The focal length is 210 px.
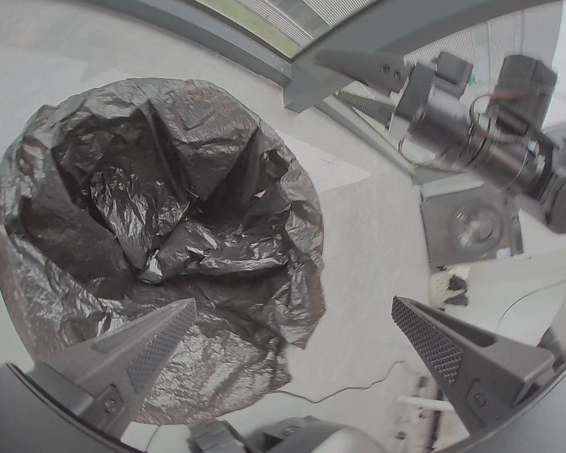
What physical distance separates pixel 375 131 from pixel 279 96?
2.133ft

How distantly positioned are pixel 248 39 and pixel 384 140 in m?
0.90

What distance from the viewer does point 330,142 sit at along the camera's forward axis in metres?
0.70

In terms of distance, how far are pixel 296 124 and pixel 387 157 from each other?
81.8 centimetres

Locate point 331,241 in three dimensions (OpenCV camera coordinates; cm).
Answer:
(14.8, 4.8, 63.1)

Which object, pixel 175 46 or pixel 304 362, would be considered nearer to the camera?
pixel 175 46

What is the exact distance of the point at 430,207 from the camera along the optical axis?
1.60 meters

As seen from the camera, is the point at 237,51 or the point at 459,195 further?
the point at 459,195

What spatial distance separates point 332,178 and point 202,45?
1.822 feet

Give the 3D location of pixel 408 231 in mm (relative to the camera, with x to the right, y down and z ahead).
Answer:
(826, 49, 1248)

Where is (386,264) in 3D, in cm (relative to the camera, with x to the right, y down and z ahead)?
(48.6, 18.9, 92.0)

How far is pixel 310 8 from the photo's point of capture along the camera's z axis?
1.142 feet

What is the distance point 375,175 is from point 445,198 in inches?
43.59

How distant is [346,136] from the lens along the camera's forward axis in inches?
31.47

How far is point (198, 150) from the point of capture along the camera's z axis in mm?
148

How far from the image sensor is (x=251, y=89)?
18.59 inches

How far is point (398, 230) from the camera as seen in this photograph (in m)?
1.10

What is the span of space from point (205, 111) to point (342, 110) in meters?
0.75

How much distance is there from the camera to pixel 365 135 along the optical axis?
2.868 feet

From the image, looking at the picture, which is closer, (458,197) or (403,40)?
(403,40)

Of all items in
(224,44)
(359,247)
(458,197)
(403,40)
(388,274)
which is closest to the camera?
(403,40)

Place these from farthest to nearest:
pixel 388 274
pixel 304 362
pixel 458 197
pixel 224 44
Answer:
pixel 458 197
pixel 388 274
pixel 304 362
pixel 224 44

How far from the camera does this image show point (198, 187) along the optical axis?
0.19m
